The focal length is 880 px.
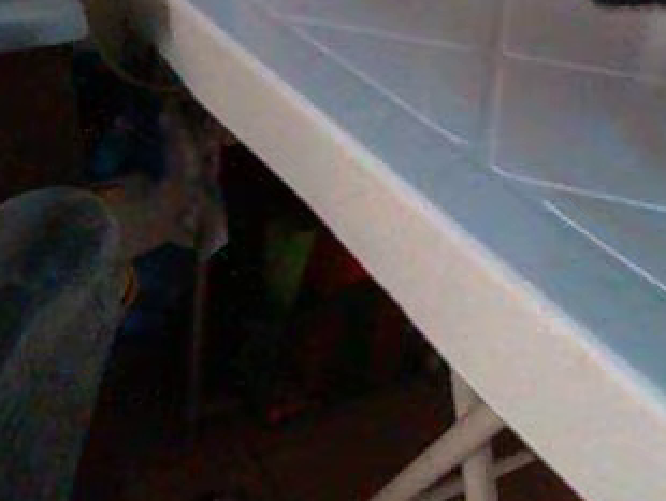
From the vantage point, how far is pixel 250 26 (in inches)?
14.65

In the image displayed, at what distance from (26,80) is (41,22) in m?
0.04

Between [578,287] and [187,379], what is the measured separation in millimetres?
900

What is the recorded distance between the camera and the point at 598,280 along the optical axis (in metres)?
0.22

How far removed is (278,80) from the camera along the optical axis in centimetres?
32.5

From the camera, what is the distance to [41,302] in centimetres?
7.6

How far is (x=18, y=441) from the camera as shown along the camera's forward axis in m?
0.07

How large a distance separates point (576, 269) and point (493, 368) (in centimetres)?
3.6

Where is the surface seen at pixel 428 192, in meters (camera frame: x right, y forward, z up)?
(0.029, 0.255, 0.017)

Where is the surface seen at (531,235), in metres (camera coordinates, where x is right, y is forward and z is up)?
(0.055, 0.236, 0.004)

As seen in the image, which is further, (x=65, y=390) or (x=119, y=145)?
(x=119, y=145)

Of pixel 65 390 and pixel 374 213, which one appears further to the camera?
pixel 374 213

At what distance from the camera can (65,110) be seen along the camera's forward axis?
418mm

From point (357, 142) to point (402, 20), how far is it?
5.04 inches

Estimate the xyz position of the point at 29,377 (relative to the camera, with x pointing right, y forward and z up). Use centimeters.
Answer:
(-2.5, 7.2, -1.0)

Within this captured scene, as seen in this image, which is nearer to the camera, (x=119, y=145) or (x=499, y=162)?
(x=499, y=162)

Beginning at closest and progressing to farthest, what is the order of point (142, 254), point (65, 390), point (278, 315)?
point (65, 390)
point (142, 254)
point (278, 315)

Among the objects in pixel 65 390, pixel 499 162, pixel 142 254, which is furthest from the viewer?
pixel 142 254

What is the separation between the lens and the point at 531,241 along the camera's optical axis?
234 mm

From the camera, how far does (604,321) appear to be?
0.20 metres

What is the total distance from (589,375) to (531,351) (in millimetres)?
20

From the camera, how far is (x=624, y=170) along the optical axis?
26.9 cm
